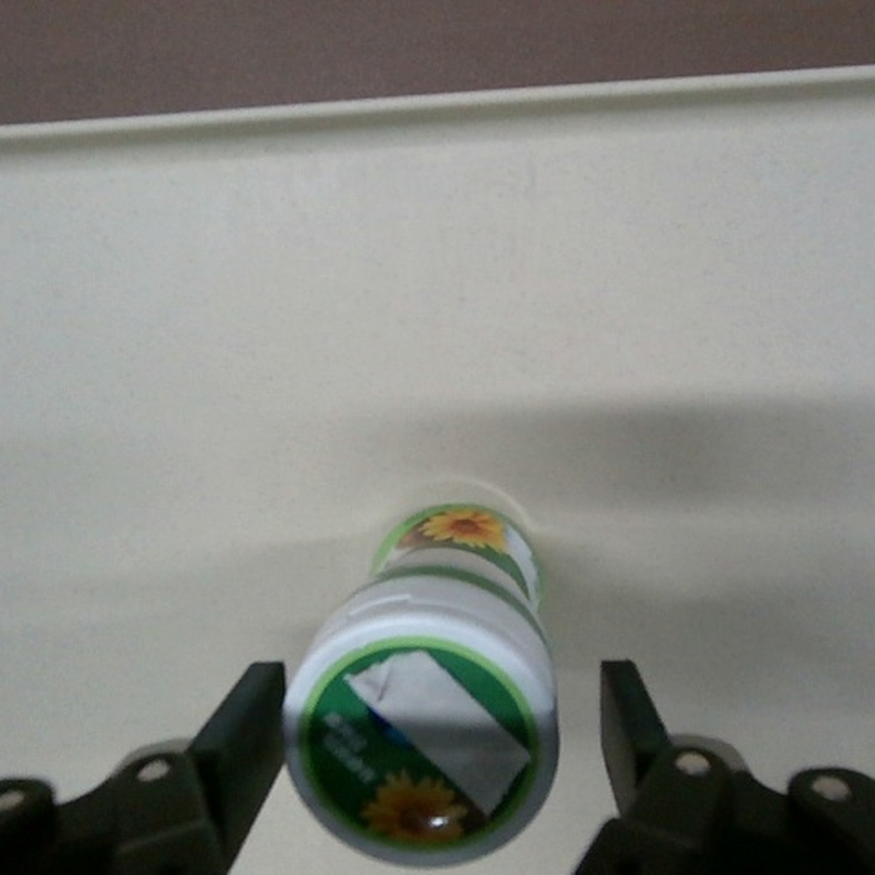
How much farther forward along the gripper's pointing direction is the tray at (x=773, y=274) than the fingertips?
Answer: 56 millimetres
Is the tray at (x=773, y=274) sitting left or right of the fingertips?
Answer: right
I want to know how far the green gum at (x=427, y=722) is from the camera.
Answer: 123 millimetres
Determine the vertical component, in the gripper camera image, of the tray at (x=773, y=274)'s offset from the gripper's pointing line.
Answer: up by 94 millimetres
